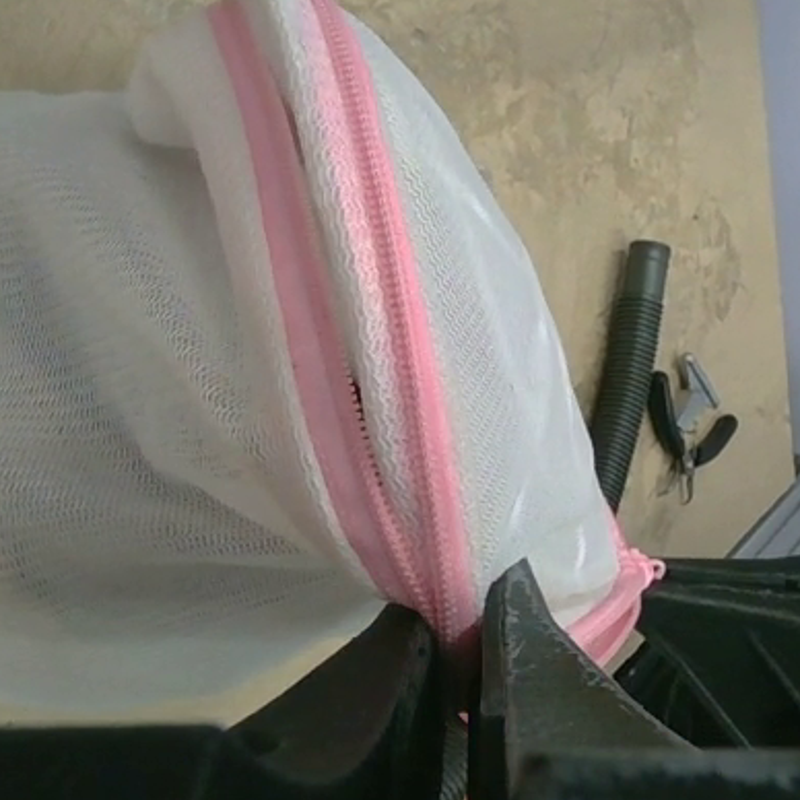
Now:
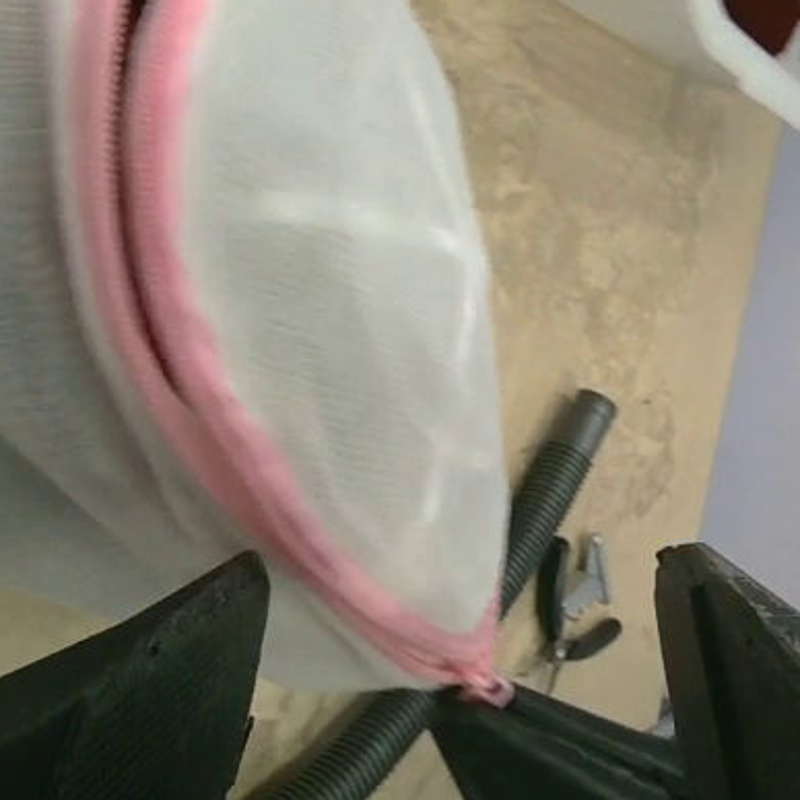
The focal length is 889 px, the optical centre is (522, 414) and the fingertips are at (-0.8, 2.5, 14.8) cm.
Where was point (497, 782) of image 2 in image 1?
[678, 629]
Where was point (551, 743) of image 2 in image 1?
[707, 591]
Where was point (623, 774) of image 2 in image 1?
[767, 593]
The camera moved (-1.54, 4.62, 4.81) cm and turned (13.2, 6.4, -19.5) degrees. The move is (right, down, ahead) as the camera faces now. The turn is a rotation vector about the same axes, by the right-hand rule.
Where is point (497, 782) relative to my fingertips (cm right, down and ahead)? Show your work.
Same point in image 1: (678, 629)
Lens distortion: small
Corrected for the turn = (678, 629) rotated by (-13.2, -6.4, 19.5) degrees = (465, 884)
Disparity in y = 884 - 782 = 102 px
Pixels from centre = 884 - 414 = 470 px
Depth = (focal length · move down - pixels from centre · move ahead) / disparity = (889 · 4.62 - 470 · 4.81) / 102 = (4107.18 - 2260.7) / 102 = 1846.48 / 102 = 18.1 cm
Right of the camera = (x - centre x) · depth / focal length = (497 - 522) · 18.1 / 889 = -0.5 cm
Down from the camera = (y - centre y) · depth / focal length = (782 - 414) · 18.1 / 889 = 7.5 cm
Offset = (right, down, depth) - fingertips = (-0.5, 7.5, 18.1) - (-0.8, 2.5, 14.8) = (0.3, 5.0, 3.3) cm
Between the fingers? no
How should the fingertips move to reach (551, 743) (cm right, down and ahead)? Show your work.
Same point in image 1: (707, 591)
Lens distortion: small
Corrected for the turn = (707, 591) rotated by (-13.2, -6.4, 19.5) degrees = (508, 851)
Disparity in y = 851 - 743 = 108 px
Pixels from centre = 851 - 414 = 437 px
Depth = (focal length · move down - pixels from centre · move ahead) / disparity = (889 · 4.62 - 437 · 4.81) / 108 = (4107.18 - 2101.97) / 108 = 2005.21 / 108 = 18.6 cm
Right of the camera = (x - centre x) · depth / focal length = (551 - 522) · 18.6 / 889 = 0.6 cm
Down from the camera = (y - centre y) · depth / focal length = (743 - 414) · 18.6 / 889 = 6.9 cm
Offset = (right, down, depth) - fingertips = (0.6, 6.9, 18.6) - (-0.8, 2.5, 14.8) = (1.4, 4.4, 3.8) cm
Between the fingers? no
